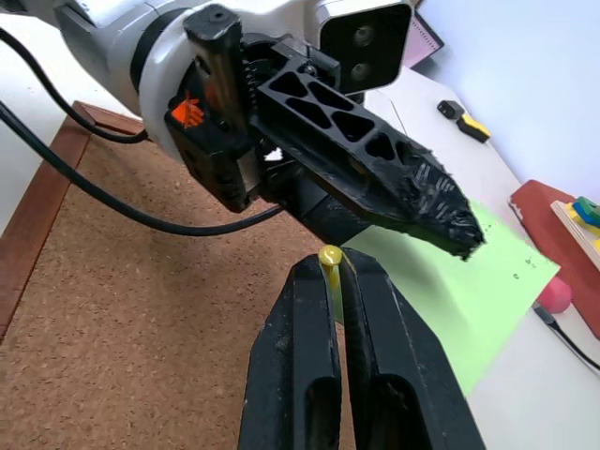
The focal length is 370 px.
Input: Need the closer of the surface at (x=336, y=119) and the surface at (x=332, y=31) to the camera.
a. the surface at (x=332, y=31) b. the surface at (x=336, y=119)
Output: b. the surface at (x=336, y=119)
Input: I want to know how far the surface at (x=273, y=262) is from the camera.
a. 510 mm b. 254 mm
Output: b. 254 mm
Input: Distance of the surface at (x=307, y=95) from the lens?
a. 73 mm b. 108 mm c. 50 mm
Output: b. 108 mm
